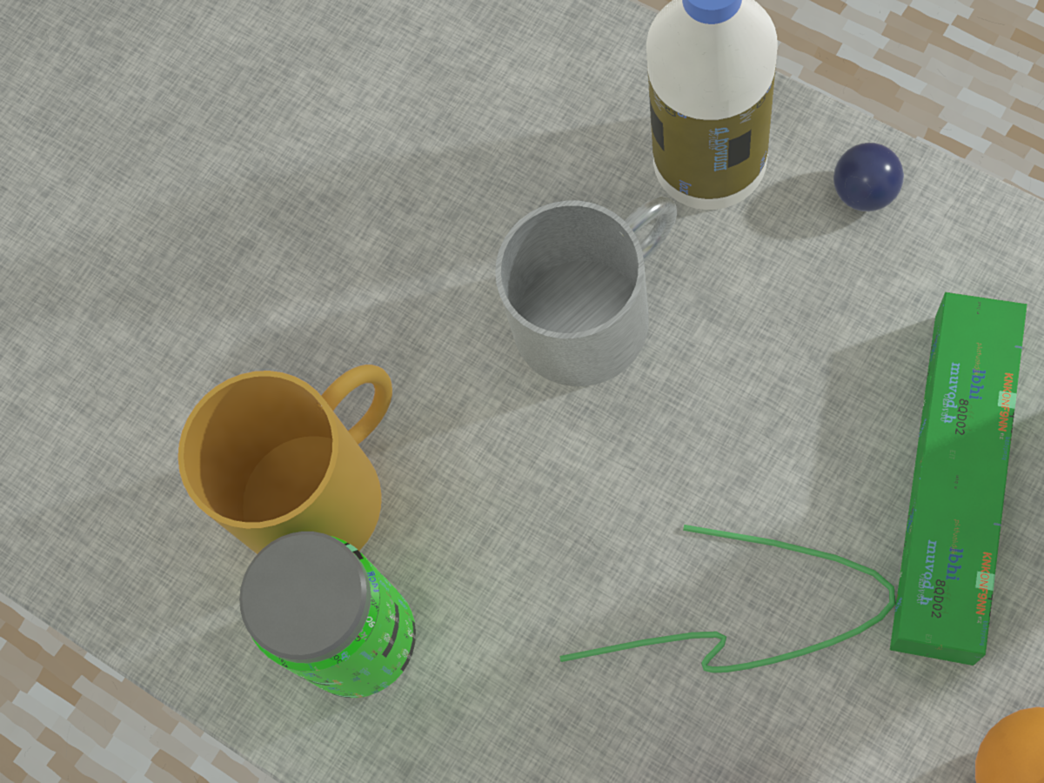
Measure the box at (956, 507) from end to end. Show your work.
True span: about 19.8 cm
Opposite edges: (936, 658), (985, 297)
Span in pixels = sqrt((985 - 936)^2 + (658 - 297)^2) = 364 px
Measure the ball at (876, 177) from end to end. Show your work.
True span: about 3.9 cm
Opposite edges: (833, 177), (903, 177)
Span in pixels = 903 - 833 = 70 px
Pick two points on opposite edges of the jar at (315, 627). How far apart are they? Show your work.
True span: about 6.5 cm
Opposite edges: (279, 664), (375, 568)
Span in pixels = sqrt((375 - 279)^2 + (664 - 568)^2) = 136 px
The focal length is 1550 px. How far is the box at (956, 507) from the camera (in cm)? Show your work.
Distance from the camera = focal length * true span / span in pixels = 1550 * 19.8 / 364 = 84.3 cm
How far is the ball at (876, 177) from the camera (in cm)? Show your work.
Distance from the camera = focal length * true span / span in pixels = 1550 * 3.9 / 70 = 86.4 cm
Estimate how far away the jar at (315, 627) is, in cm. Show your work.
Distance from the camera = focal length * true span / span in pixels = 1550 * 6.5 / 136 = 74.1 cm
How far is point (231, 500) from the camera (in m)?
0.872
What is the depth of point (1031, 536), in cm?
84.4
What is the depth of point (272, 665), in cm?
86.7
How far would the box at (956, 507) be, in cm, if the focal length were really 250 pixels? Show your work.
Distance from the camera = focal length * true span / span in pixels = 250 * 19.8 / 364 = 13.6 cm
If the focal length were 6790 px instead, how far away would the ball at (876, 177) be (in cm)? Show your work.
Distance from the camera = focal length * true span / span in pixels = 6790 * 3.9 / 70 = 378.3 cm
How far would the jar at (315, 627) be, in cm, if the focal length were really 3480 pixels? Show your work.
Distance from the camera = focal length * true span / span in pixels = 3480 * 6.5 / 136 = 166.3 cm
